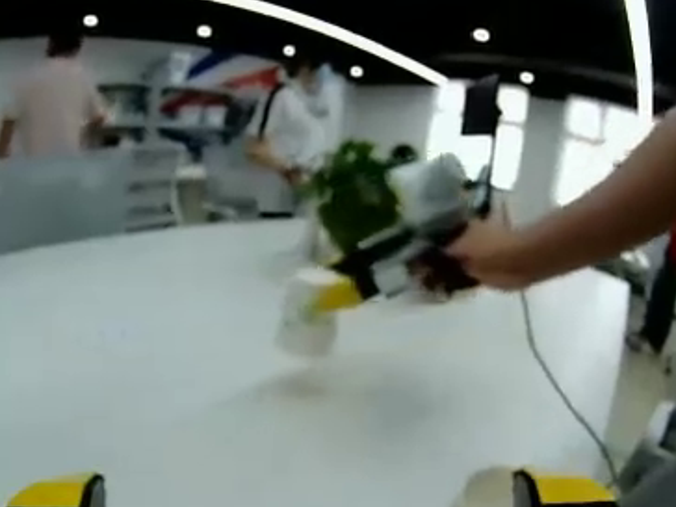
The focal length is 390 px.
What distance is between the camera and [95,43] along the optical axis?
377.6 cm

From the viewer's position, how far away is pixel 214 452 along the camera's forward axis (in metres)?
0.33

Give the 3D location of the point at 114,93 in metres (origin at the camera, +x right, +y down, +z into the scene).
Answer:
(-2.717, -2.123, 4.117)

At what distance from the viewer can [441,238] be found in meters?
0.38

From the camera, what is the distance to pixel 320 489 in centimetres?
30.5

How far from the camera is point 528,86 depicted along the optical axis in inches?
189.31

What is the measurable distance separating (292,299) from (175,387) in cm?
17.5

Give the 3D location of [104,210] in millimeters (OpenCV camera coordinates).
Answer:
(-658, -142, 987)

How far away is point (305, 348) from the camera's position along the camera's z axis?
1.370 ft

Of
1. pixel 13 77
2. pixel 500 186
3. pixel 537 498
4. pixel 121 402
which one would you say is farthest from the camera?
pixel 500 186

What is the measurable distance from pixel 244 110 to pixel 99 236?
4.23 m

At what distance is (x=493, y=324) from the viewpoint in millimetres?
749

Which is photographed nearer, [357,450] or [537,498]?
[537,498]

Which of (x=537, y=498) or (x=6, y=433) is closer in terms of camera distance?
(x=537, y=498)

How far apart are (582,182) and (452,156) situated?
5.24m

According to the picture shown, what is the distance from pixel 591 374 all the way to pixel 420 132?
222.59 inches

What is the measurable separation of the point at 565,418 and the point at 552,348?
0.834ft

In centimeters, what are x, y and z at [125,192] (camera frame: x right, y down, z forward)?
(-61.4, -19.8, 103.2)

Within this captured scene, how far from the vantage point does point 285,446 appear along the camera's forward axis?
0.35 metres

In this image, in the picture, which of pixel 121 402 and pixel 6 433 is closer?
pixel 6 433

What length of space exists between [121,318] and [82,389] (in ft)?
0.64

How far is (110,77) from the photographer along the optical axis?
4038 mm

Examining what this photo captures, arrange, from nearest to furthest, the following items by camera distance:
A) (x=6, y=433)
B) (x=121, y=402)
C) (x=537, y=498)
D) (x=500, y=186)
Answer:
(x=537, y=498) < (x=6, y=433) < (x=121, y=402) < (x=500, y=186)
